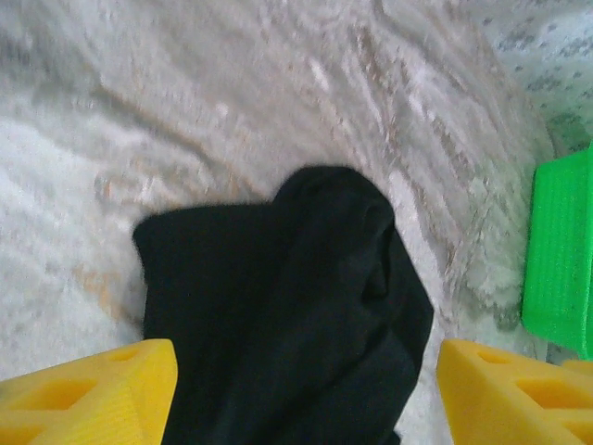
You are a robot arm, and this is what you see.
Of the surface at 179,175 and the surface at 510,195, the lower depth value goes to the surface at 179,175.
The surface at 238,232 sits 27cm from the camera.
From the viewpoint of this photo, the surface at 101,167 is 23cm away.
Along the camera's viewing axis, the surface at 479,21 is 53cm out.
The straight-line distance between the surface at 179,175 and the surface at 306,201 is 10cm.
